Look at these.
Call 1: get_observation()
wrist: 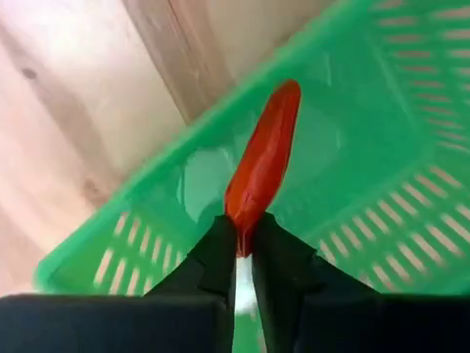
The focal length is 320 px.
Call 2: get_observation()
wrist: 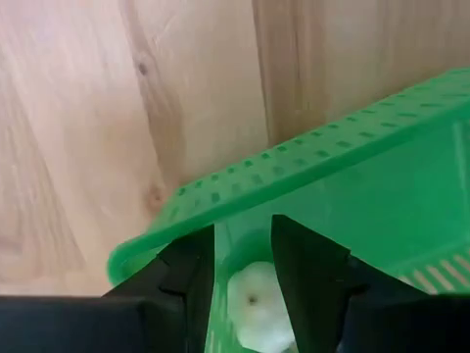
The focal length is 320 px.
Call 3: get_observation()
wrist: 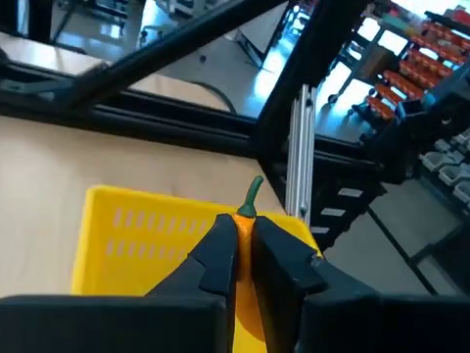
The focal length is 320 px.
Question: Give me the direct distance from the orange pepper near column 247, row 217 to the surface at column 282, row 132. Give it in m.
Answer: ~0.293 m

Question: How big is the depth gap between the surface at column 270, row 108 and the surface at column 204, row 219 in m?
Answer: ~0.162 m

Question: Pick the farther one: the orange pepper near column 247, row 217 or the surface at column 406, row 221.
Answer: the surface at column 406, row 221

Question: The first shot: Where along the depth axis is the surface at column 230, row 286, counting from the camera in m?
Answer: ~0.065 m

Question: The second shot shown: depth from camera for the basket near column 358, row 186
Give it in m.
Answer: ~0.149 m

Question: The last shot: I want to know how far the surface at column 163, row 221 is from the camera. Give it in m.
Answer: ~0.202 m

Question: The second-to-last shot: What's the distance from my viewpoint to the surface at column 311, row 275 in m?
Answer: ~0.074 m

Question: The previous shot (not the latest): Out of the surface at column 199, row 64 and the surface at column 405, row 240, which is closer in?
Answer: the surface at column 199, row 64

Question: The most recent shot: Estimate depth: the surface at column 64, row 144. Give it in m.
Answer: ~0.270 m

